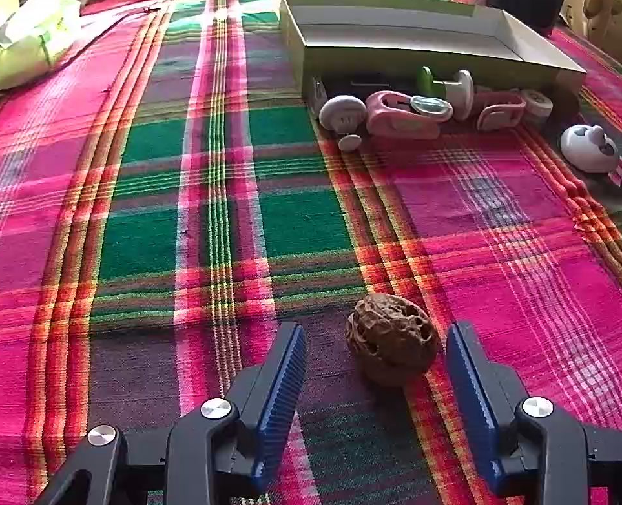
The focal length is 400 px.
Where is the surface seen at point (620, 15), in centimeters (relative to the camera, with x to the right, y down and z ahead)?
(71.7, -57.0, 60.7)

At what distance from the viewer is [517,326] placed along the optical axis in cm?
14.4

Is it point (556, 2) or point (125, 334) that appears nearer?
point (125, 334)

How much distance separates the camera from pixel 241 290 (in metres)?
0.15

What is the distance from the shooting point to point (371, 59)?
0.741 feet

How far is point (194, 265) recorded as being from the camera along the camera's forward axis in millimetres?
161

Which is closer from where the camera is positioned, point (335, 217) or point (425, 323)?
point (425, 323)

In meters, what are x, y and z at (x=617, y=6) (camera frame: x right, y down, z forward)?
(0.703, -0.589, 0.594)

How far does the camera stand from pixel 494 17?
338 millimetres

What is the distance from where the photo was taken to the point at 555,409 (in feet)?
0.22

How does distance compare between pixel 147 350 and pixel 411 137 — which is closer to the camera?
pixel 147 350

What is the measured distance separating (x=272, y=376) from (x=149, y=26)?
37.9 centimetres

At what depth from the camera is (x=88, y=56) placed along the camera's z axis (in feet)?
0.96

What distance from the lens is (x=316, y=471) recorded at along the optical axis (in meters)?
0.11

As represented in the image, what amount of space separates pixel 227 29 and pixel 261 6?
78 millimetres

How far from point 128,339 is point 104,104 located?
0.604ft

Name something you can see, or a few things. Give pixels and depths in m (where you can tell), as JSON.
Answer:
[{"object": "brown walnut", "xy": [392, 338], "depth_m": 0.116}, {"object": "tissue pack", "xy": [27, 38]}]

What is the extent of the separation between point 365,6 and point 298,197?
0.25 metres
